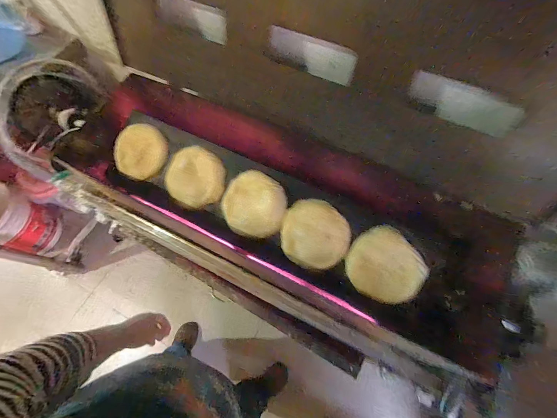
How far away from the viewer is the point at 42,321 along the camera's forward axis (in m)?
1.297

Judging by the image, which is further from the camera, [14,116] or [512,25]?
[14,116]

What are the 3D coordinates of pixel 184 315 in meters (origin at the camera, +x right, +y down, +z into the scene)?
(-0.451, 0.509, 1.276)

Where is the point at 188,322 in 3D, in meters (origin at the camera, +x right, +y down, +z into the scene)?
(-0.406, 0.514, 1.201)

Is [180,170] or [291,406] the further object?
[291,406]

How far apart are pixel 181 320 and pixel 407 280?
3.688 ft

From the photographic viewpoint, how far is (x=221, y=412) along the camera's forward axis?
58.0 centimetres

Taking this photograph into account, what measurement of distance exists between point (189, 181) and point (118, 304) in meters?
1.050

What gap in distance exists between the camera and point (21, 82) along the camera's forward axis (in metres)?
0.697

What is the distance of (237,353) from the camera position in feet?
4.061

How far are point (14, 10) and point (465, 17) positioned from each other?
1.170 metres

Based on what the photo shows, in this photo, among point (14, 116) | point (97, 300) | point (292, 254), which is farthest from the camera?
point (97, 300)

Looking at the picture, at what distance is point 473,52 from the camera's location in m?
0.402

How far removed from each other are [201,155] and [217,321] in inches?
37.16

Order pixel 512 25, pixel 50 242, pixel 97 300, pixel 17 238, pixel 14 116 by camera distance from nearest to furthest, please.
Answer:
pixel 512 25 < pixel 14 116 < pixel 17 238 < pixel 50 242 < pixel 97 300

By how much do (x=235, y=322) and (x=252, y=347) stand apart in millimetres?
136

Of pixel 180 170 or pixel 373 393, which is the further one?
pixel 373 393

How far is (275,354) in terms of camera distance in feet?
3.959

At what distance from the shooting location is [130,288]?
1.316 metres

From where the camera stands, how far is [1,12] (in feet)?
2.574

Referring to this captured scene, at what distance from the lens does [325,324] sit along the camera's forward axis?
62.3 cm

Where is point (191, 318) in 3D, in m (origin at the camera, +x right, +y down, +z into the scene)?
(-0.411, 0.521, 1.261)

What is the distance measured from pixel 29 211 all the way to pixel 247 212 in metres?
1.029
